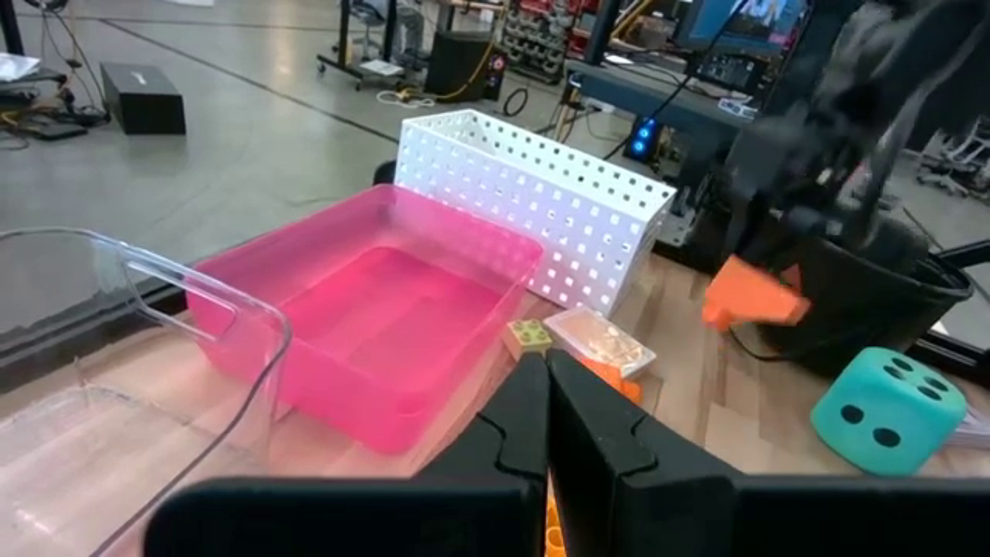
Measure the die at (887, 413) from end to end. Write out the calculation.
Real span ≈ 10.3 cm
Edges: (850, 461), (925, 367)
Span in pixels = sqrt((925 - 850)^2 + (461 - 367)^2) = 120 px
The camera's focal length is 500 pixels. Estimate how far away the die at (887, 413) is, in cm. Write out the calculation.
Depth = focal length * real span / span in pixels = 500 * 10.3 / 120 = 42.9 cm
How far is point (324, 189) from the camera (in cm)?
272.7
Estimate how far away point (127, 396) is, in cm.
31.7
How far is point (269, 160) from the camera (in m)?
2.875
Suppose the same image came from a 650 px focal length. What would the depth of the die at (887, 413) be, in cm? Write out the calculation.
Depth = focal length * real span / span in pixels = 650 * 10.3 / 120 = 55.8 cm
